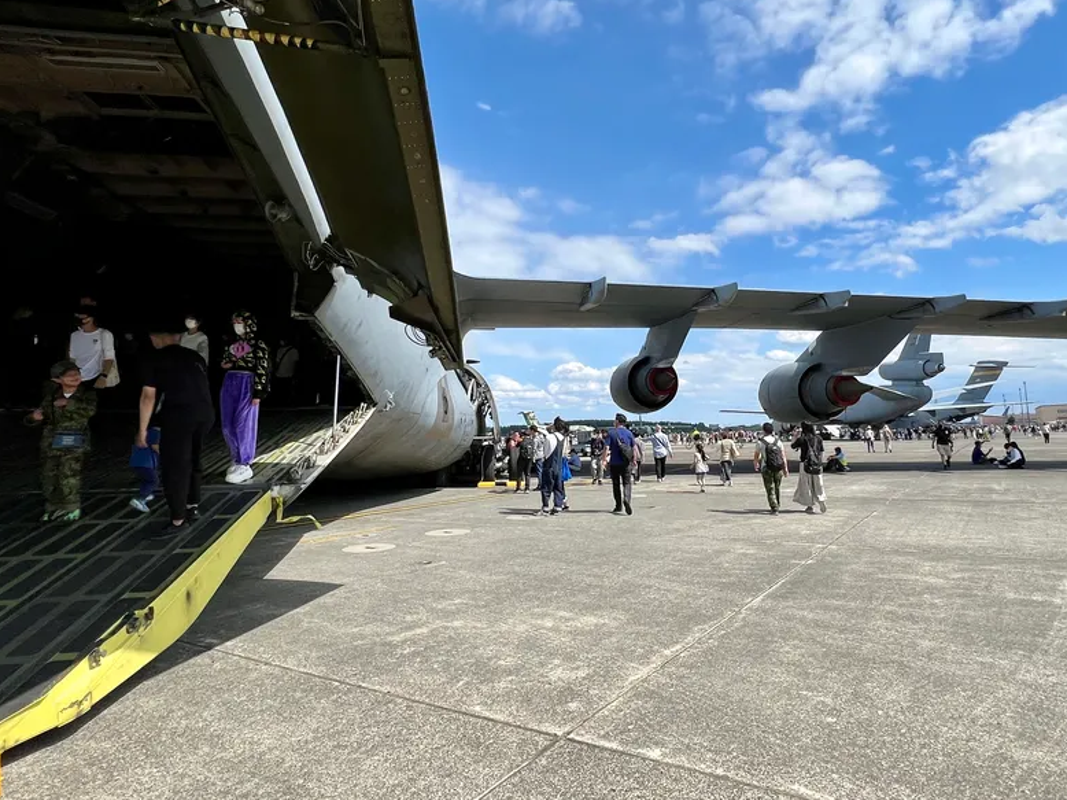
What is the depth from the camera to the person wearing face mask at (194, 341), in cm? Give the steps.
Opposite edges: (190, 315), (208, 361)
Real size across the line of sight ≈ 38.1 cm
Size in the image = √((208 − 190)² + (361 − 315)²) = 49 px
Focal length ≈ 680 px
Depth = focal length × real size ÷ size in the image = 680 × 38.1 ÷ 49 = 528.7 cm
